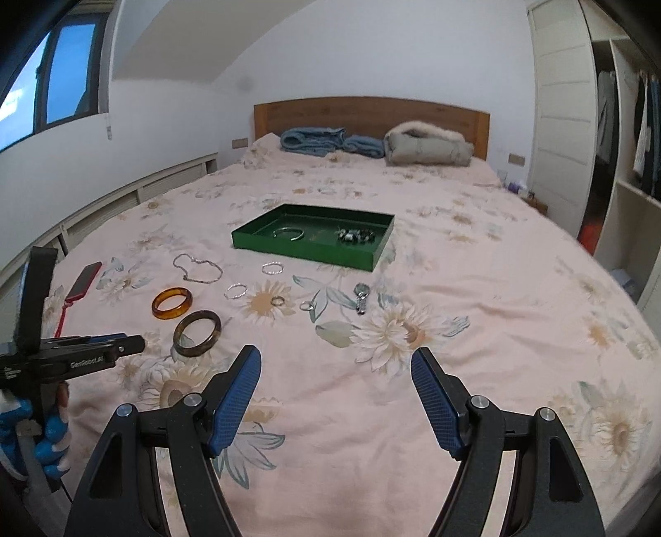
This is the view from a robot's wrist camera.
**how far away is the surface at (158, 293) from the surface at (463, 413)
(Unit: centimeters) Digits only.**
47.9

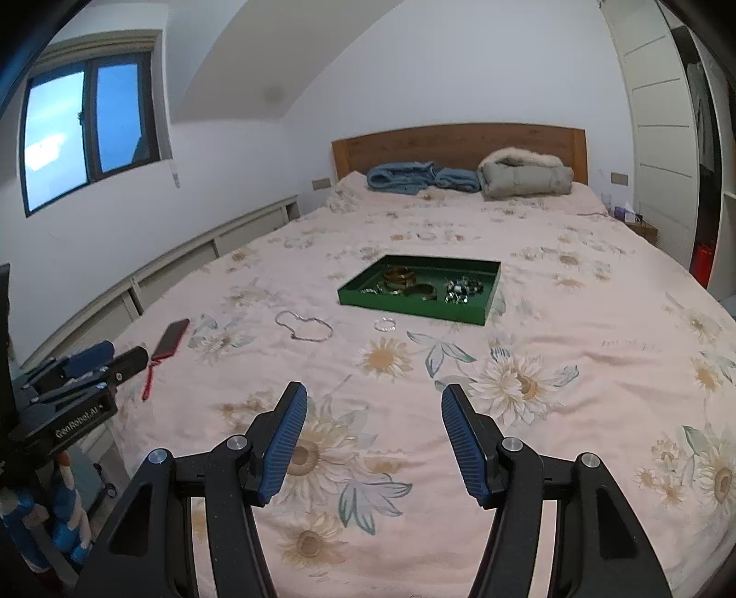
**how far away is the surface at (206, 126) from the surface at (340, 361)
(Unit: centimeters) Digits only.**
181.8

